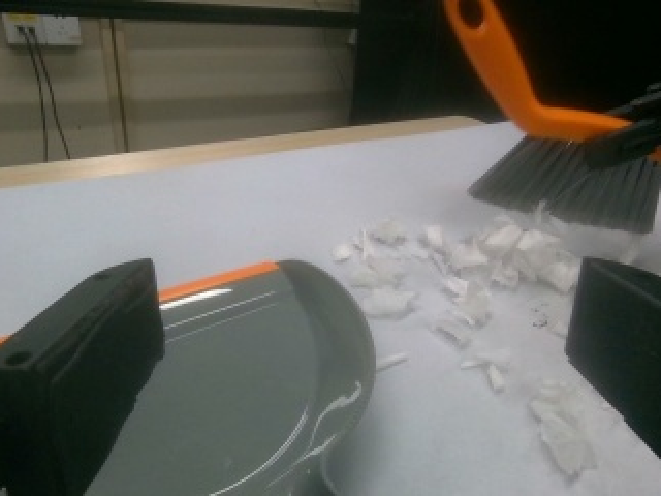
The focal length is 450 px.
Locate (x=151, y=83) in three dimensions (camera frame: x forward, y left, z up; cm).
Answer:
(138.2, 55.8, 51.2)

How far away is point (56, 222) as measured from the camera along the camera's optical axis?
1.015 feet

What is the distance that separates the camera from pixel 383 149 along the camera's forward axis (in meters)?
0.519

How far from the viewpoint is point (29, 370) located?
0.054 m

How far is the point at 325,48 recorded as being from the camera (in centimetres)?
168.9

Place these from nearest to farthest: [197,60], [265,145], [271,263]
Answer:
[271,263], [265,145], [197,60]

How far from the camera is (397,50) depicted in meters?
1.463

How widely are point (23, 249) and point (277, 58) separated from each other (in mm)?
1476

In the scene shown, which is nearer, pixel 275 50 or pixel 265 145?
pixel 265 145

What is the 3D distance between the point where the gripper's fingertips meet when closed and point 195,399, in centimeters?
12.4

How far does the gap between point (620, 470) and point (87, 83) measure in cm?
145.7

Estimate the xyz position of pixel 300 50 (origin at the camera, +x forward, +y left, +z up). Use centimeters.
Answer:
(162.9, 11.0, 71.9)

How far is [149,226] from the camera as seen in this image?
0.321 m

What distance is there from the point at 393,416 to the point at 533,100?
8.73 inches

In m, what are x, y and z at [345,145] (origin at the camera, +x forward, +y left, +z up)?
(0.517, -0.017, 0.117)

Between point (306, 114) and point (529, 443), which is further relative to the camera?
point (306, 114)

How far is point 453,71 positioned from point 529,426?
1349 mm

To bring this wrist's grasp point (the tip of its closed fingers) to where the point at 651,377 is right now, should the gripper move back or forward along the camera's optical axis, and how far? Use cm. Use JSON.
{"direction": "back", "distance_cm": 3.7}

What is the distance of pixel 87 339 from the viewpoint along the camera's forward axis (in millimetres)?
65

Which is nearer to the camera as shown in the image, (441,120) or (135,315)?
(135,315)

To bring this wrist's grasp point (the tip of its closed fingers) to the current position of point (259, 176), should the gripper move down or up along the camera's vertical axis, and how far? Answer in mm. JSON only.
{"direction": "up", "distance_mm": 73}

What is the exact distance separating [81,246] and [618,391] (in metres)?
0.299

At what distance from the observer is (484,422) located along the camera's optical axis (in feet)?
0.689

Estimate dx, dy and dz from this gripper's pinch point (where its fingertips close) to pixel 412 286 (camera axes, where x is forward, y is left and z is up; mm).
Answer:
(182, -46, -18)

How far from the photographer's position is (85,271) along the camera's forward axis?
269 mm

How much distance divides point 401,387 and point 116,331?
0.175m

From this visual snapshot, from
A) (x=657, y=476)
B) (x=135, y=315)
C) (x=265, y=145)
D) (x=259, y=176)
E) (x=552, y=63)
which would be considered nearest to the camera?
(x=135, y=315)
